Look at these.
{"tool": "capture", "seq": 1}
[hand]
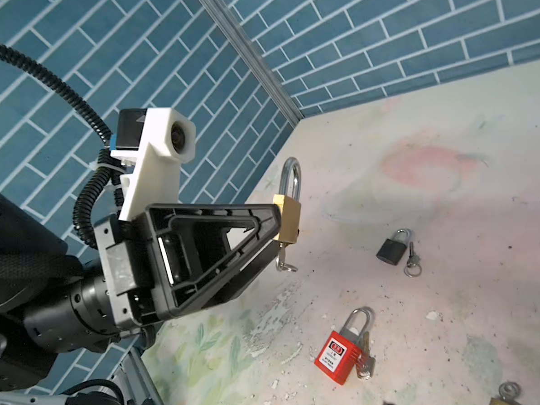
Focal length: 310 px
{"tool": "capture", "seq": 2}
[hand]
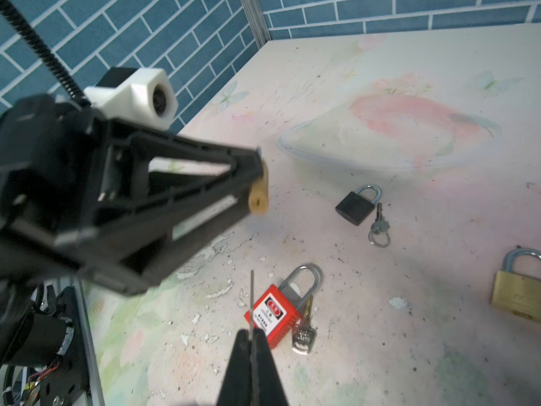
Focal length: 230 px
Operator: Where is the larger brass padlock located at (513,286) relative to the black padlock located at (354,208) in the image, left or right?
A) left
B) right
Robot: B
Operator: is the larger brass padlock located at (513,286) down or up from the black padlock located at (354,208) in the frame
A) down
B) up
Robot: A
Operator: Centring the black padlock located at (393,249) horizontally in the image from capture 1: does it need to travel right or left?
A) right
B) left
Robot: B
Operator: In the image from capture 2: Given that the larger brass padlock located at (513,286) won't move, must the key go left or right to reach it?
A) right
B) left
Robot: A
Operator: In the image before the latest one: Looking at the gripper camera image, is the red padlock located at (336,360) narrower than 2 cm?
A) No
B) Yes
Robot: A
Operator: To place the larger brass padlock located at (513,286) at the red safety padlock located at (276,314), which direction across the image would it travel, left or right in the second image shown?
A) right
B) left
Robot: B
